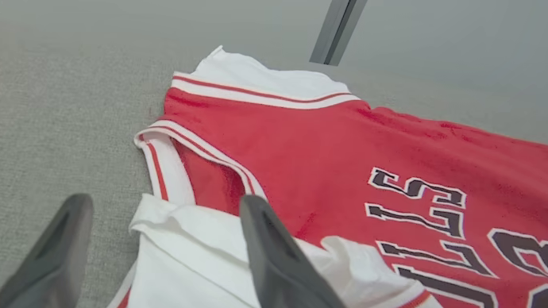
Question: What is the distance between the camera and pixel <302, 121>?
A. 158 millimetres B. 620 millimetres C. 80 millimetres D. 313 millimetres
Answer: D. 313 millimetres

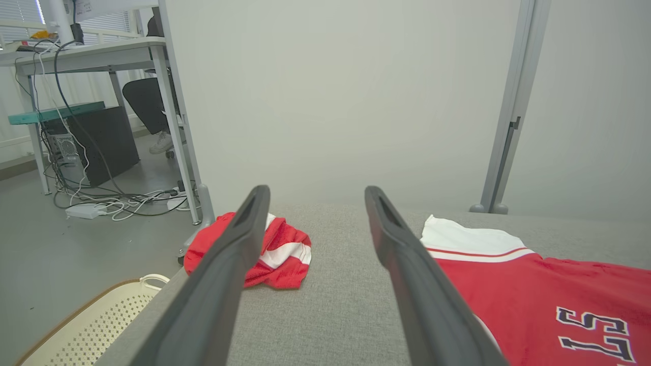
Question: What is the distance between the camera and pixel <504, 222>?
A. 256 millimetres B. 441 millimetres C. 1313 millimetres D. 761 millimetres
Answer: B. 441 millimetres

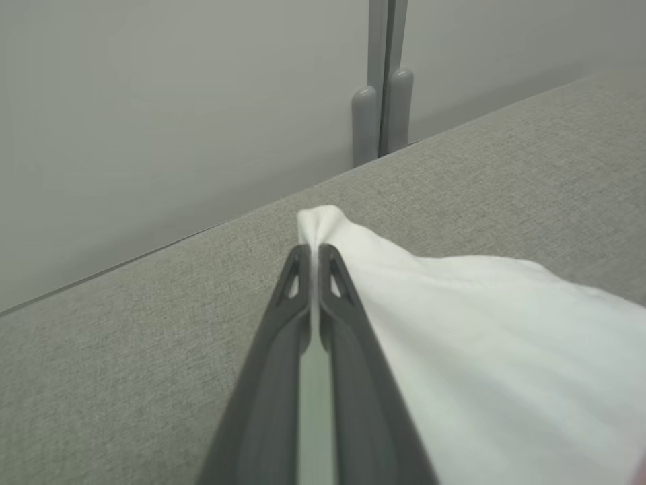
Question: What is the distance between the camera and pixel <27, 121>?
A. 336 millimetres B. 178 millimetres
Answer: A. 336 millimetres

